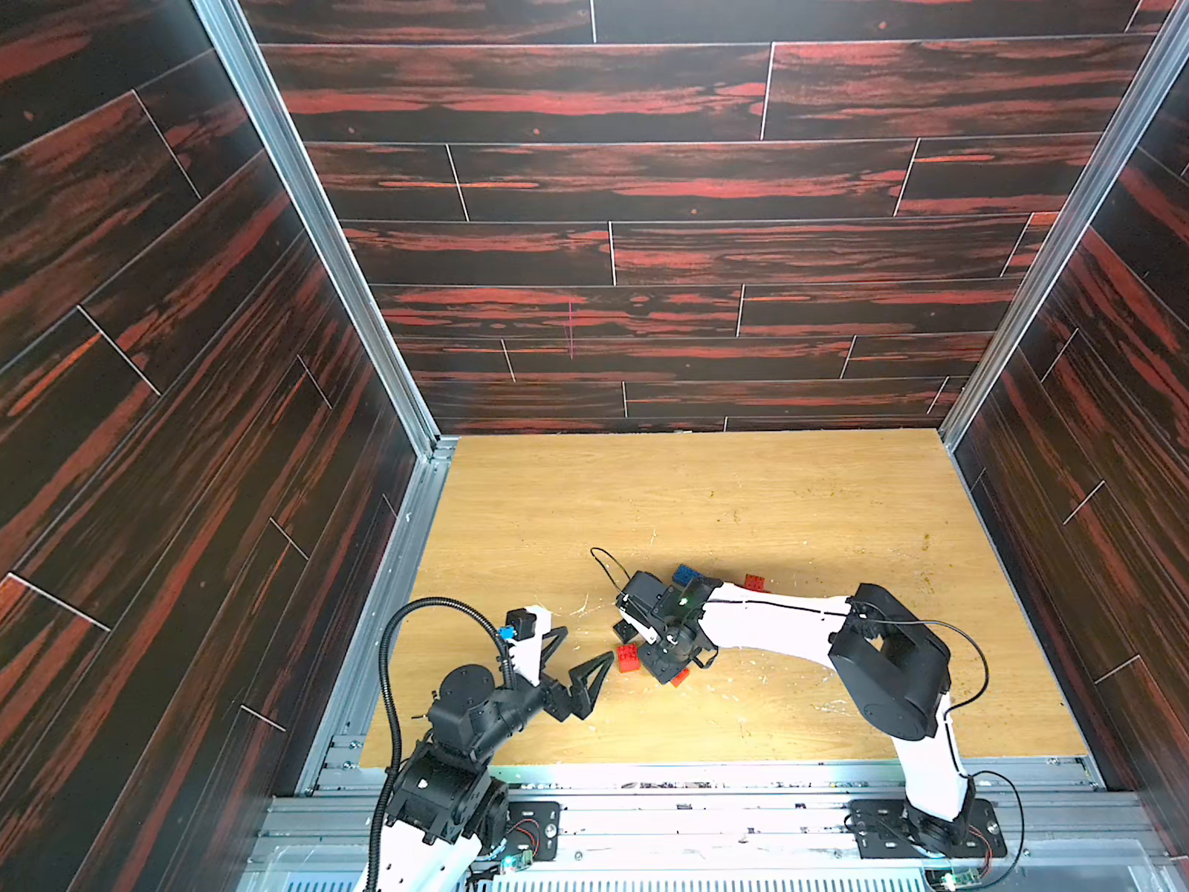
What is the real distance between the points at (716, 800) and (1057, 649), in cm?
63.5
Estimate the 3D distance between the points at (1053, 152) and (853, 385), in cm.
47.5
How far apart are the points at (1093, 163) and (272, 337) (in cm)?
122.4
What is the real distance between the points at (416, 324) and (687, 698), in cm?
82.5
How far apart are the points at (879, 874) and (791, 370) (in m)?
0.85
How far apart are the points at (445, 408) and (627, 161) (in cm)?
66.2
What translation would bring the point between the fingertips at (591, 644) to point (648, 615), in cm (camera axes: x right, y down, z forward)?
8.1, -5.0, -4.1
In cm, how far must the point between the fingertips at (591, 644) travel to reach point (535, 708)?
12.0
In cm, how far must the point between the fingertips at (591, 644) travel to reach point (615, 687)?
15.9
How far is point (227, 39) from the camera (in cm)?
67.9
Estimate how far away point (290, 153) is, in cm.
78.1
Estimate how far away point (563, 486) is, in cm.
115.3
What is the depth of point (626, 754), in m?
0.83
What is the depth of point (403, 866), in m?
0.53
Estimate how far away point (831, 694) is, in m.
0.88
